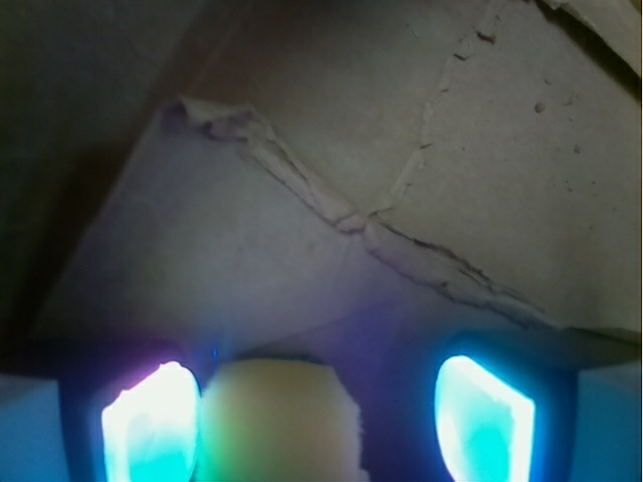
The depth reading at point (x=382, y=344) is 96 mm.
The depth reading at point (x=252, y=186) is 97 mm.
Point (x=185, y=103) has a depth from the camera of 98 mm.
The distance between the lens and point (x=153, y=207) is 95 mm.
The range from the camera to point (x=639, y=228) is 95 mm.
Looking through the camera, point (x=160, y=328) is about 93 mm away.
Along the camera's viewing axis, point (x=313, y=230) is 98 mm out.
